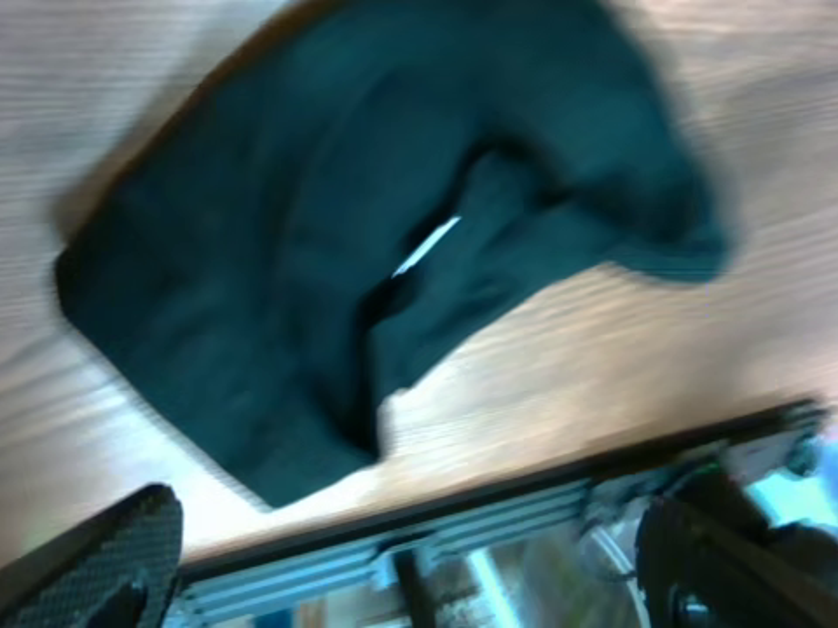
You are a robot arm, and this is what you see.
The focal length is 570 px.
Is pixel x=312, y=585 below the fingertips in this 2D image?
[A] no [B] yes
B
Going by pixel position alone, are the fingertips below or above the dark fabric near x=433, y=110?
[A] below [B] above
A
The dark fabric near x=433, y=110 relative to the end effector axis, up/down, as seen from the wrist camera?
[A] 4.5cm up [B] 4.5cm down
A
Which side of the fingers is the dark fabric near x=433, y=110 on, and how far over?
0.8cm to the right.
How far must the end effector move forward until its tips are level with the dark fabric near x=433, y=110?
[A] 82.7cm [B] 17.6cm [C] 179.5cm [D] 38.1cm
B
